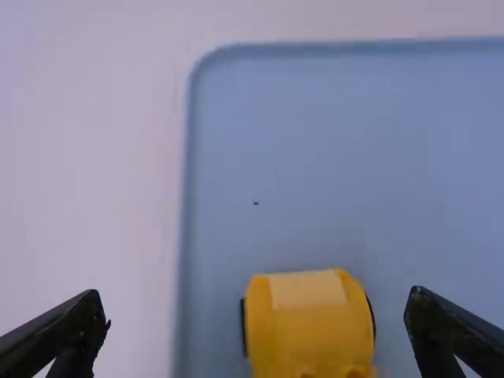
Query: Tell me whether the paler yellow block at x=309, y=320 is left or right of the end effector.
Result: right
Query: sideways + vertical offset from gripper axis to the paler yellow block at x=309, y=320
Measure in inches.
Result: right 0.9, then down 1.3
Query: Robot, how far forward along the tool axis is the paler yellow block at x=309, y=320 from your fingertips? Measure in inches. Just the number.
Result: 0.9
